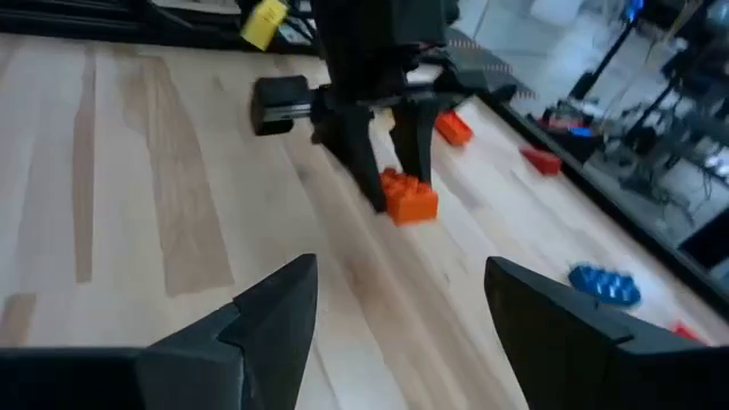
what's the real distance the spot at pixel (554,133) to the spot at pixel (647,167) 153.7 cm
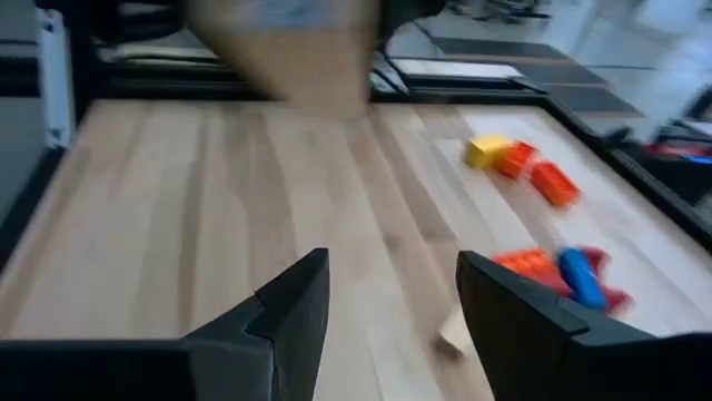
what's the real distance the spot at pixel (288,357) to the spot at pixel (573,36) 544.7 cm
